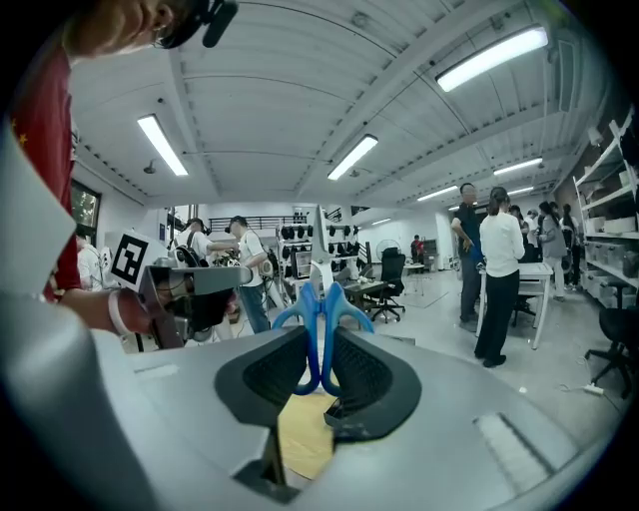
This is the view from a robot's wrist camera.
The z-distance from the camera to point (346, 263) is 359.4 cm.
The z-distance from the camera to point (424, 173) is 290.2 cm.
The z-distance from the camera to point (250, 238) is 154.9 cm.
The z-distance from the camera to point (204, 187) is 247.9 cm.
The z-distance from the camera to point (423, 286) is 332.4 cm.
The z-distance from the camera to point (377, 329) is 183.6 cm.
